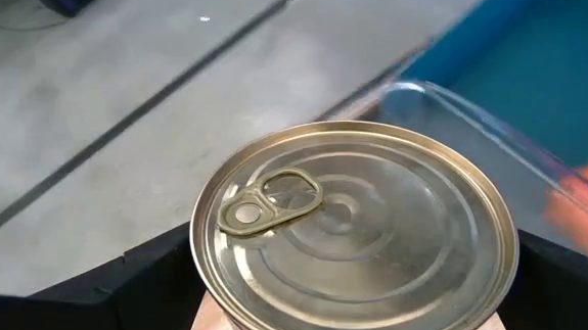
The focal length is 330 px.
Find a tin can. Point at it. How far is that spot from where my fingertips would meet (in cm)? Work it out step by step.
Where the fingertips would meet: pixel (336, 229), depth ≈ 11.0 cm
Tin can: pixel (354, 239), depth ≈ 8.3 cm
Ahead = object depth − fingertip depth = 8.3 − 11.0 = -2.7 cm
Right of the fingertips ≈ 0.2 cm
Down from the fingertips ≈ -0.2 cm
Straight-line distance = √(ahead² + right² + down²) = √((-2.7)² + 0.2² + (-0.2)²) = 2.7 cm
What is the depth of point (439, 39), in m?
0.250
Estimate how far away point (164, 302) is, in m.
0.077
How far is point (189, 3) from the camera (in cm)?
172.0
